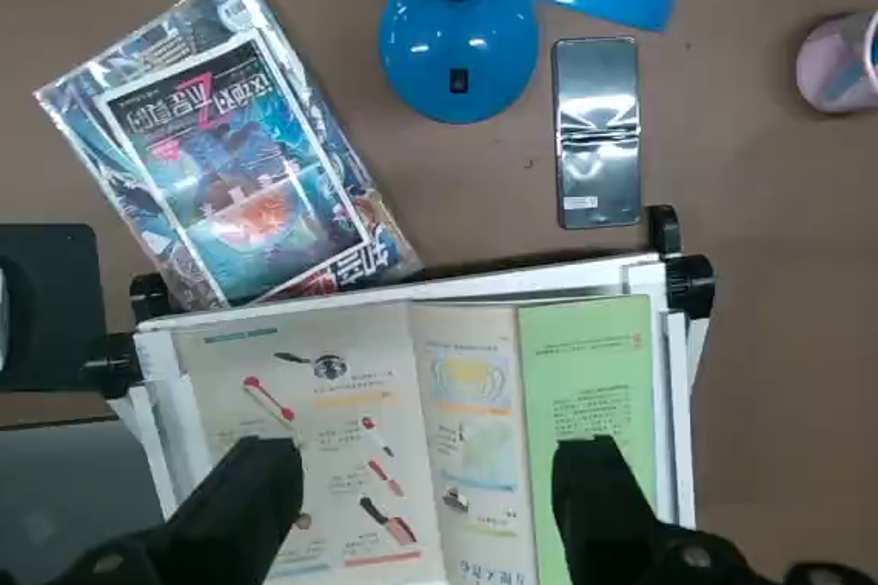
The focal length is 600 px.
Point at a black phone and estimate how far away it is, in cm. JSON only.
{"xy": [595, 131], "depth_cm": 53.6}
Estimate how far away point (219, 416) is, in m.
0.447
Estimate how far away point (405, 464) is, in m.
0.460
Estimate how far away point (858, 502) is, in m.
0.620
